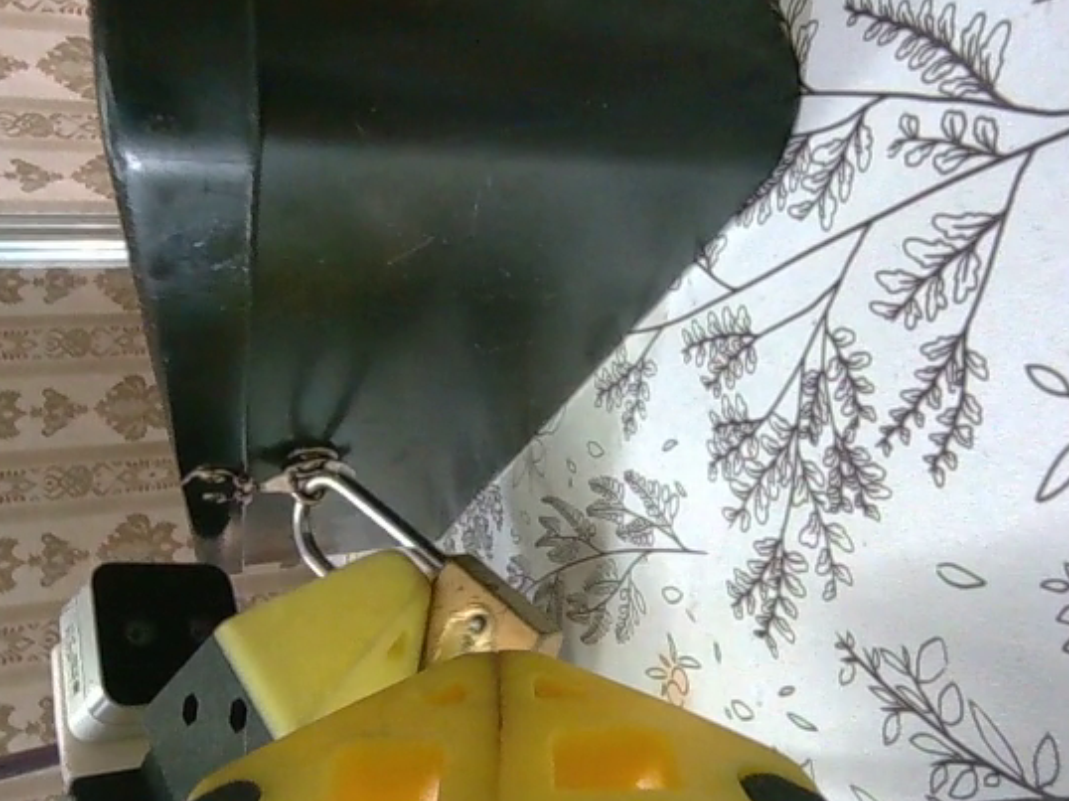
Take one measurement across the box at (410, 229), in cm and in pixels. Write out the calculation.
True size ≈ 8.3 cm
Edges: (124, 229), (720, 229)
Apparent size = 720 - 124 = 596 px
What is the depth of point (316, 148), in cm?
8.4
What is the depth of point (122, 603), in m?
0.20
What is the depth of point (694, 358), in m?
0.13
